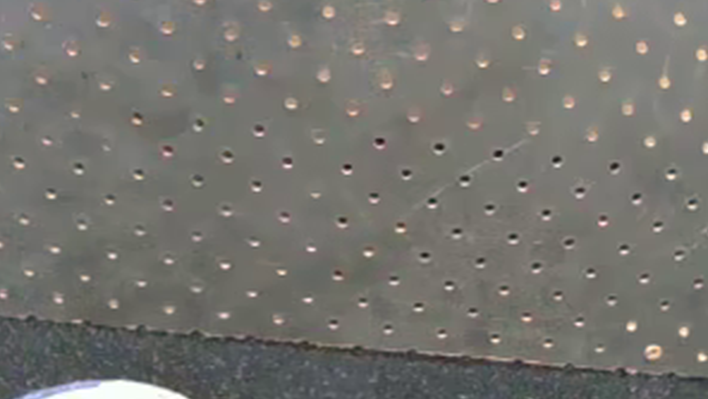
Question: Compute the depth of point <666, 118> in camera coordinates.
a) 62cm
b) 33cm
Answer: b

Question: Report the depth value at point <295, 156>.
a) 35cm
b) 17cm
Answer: a

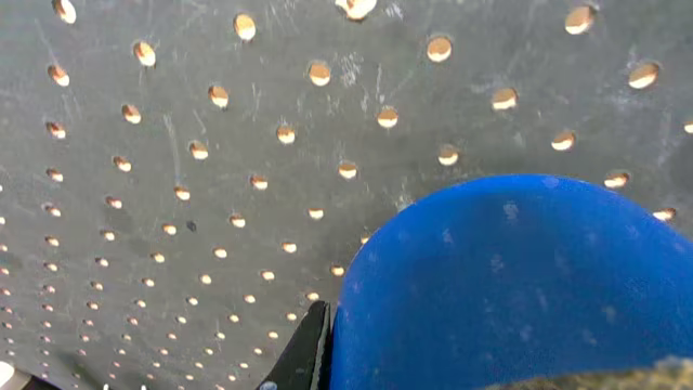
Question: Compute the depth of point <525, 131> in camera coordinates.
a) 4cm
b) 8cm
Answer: b

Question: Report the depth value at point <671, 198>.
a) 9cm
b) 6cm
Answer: a

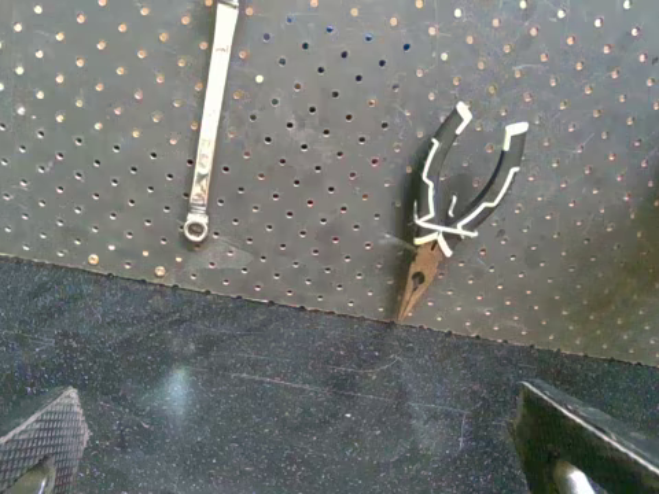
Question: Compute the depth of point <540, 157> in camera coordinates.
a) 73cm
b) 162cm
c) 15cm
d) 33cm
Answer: d

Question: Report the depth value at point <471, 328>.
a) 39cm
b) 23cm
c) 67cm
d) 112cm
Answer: a

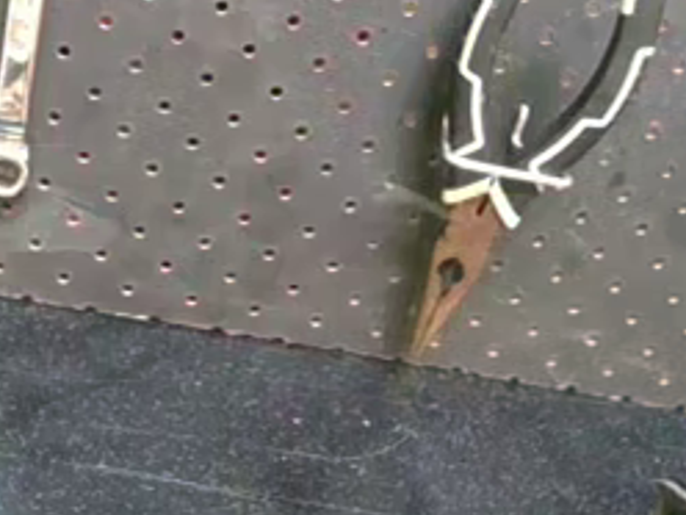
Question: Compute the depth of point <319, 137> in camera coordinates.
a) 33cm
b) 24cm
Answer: a

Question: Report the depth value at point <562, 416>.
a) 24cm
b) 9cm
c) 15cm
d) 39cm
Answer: d

